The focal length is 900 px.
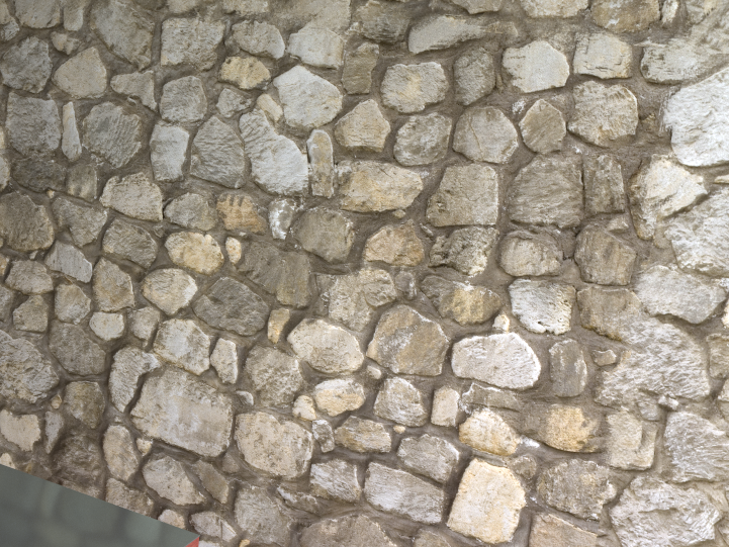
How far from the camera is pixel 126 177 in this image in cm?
248

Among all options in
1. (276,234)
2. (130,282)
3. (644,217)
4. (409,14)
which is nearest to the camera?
(644,217)

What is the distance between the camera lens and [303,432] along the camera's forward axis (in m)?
2.39

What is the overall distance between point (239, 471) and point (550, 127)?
1.26 meters

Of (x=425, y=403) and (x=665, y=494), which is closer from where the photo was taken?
(x=665, y=494)

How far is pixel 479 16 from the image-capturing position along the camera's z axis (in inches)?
80.5

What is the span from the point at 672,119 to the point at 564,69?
10.2 inches

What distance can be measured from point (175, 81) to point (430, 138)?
0.73m

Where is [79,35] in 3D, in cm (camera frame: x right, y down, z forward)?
(-80, -67, 248)

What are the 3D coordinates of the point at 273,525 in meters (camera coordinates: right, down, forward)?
(-0.25, 0.69, 2.47)

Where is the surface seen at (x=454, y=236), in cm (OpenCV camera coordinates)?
(21, -9, 215)

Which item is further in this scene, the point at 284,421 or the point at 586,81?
the point at 284,421

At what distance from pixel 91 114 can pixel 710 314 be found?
5.60 ft

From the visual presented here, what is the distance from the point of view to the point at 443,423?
7.32ft

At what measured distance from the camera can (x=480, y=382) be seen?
7.14ft

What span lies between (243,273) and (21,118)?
849 millimetres

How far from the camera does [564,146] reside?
2.02m

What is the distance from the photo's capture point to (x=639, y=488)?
206 centimetres

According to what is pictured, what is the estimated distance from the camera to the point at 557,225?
2.05 m

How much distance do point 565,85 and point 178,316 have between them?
1212 mm

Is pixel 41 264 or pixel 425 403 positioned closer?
pixel 425 403

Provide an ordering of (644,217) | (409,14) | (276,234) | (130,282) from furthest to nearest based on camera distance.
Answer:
(130,282)
(276,234)
(409,14)
(644,217)

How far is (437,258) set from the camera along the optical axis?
217 cm
